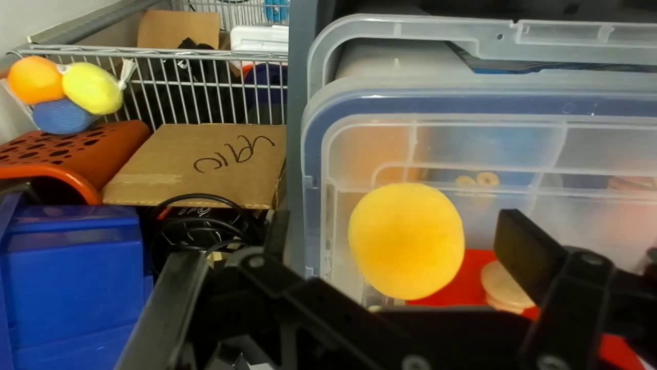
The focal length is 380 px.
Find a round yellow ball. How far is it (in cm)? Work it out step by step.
Position in the image: (405, 241)
Edge pixels: (349, 246), (464, 237)
Size in pixels = √((464 − 349)² + (246 − 237)²) = 115 px
True size ≈ 6.3 cm
Depth = focal length × true size ÷ size in pixels = 380 × 6.3 ÷ 115 = 20.8 cm
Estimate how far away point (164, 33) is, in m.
0.92
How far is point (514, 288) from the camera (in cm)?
20.8
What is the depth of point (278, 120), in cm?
62.6
